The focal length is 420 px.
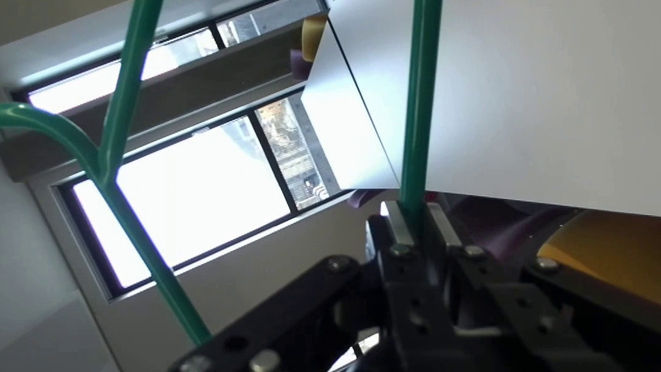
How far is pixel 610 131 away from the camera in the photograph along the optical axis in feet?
2.037

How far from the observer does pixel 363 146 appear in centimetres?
202.5

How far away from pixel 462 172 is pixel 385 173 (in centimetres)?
71.8

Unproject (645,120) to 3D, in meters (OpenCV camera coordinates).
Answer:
(0.415, -0.087, 0.560)

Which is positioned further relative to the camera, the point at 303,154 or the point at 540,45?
the point at 303,154

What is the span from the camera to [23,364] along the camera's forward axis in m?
1.712

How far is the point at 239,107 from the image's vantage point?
341.6cm

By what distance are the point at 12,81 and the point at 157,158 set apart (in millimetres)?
1148

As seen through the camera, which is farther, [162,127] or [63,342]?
[162,127]

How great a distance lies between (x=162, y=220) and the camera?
11.616 feet

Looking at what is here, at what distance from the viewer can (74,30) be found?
2.800 m

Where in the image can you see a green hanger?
(425,82)

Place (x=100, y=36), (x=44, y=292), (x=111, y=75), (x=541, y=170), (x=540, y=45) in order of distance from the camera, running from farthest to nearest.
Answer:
(x=111, y=75)
(x=100, y=36)
(x=44, y=292)
(x=541, y=170)
(x=540, y=45)

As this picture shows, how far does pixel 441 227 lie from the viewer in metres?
0.145

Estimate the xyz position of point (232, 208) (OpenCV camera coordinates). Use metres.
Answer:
(-0.837, 0.190, 3.619)

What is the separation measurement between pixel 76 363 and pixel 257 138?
2.118m

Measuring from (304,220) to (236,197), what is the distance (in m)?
0.628

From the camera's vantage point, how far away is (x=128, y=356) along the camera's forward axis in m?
3.323
